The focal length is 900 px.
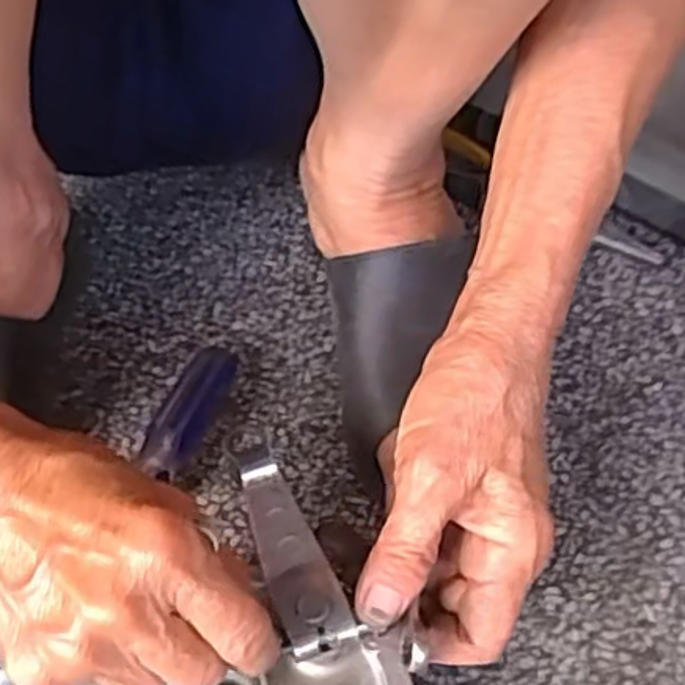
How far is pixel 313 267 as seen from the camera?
54.1cm

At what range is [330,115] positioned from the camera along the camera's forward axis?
1.354ft

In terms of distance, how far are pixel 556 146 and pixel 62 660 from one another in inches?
9.79

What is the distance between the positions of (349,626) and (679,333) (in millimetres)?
288

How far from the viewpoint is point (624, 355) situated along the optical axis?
1.650 feet

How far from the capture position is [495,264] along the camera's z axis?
35.0 cm

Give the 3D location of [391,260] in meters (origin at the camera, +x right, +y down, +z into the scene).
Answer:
(0.021, -0.034, 0.429)

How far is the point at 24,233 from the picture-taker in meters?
0.409

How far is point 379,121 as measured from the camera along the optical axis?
0.395 metres

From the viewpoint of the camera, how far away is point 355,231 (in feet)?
1.428

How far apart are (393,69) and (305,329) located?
7.13 inches

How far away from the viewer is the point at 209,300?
522mm

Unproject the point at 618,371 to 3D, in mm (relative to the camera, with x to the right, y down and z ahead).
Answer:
(144, 20, 497)

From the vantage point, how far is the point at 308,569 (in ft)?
1.099

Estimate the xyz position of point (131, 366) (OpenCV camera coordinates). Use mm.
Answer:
(-116, 15, 488)
